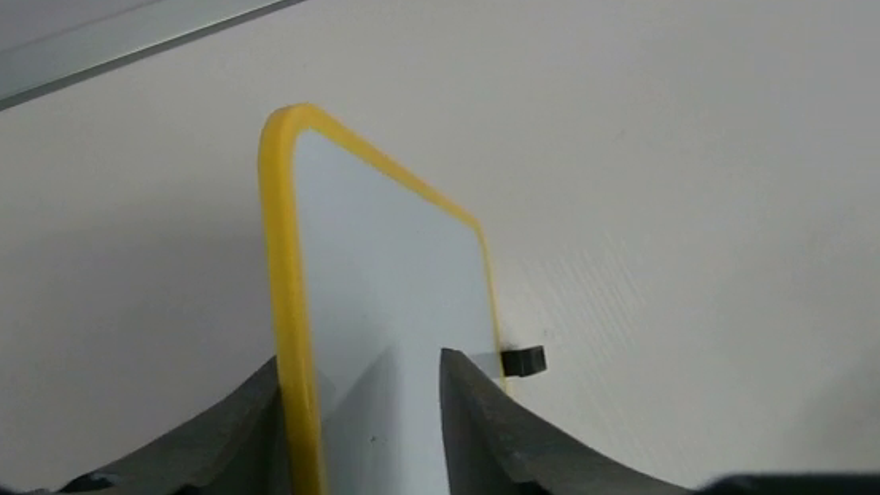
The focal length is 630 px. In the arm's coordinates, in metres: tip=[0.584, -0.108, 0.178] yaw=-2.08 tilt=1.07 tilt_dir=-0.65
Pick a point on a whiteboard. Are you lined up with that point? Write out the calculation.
Whiteboard: pixel (381, 282)
Where the gripper would land, going straight down: (368, 363)
Error right in the picture ≈ 0.005 m
Error up in the picture ≈ 0.021 m
Picture right, in the arm's axes = (cos(yaw), sin(yaw)) = (cos(-2.08), sin(-2.08)) = (-0.487, -0.873)
Picture up, in the arm's axes = (-sin(yaw), cos(yaw)) = (0.873, -0.487)
Move = error right × picture right + error up × picture up = 0.005 × (-0.487, -0.873) + 0.021 × (0.873, -0.487) = (0.016, -0.015) m
New position = tip + move = (0.584, -0.108) + (0.016, -0.015) = (0.600, -0.123) m
Length of the move = √(0.016² + (-0.015)²) = 0.022 m
Lined up (within 0.02 m)? 0.022 ≥ 0.02, so no
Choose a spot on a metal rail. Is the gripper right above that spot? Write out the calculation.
Metal rail: pixel (182, 11)
Where the gripper would land, going straight down: (368, 363)
Error right in the picture ≈ -0.061 m
Error up in the picture ≈ 0.189 m
Picture right, in the arm's axes = (cos(yaw), sin(yaw)) = (cos(-2.08), sin(-2.08)) = (-0.487, -0.873)
Picture up, in the arm's axes = (-sin(yaw), cos(yaw)) = (0.873, -0.487)
Move = error right × picture right + error up × picture up = -0.061 × (-0.487, -0.873) + 0.189 × (0.873, -0.487) = (0.195, -0.039) m
New position = tip + move = (0.584, -0.108) + (0.195, -0.039) = (0.779, -0.147) m
Length of the move = √(0.195² + (-0.039)²) = 0.199 m
Lined up (within 0.02 m)? 0.199 ≥ 0.02, so no
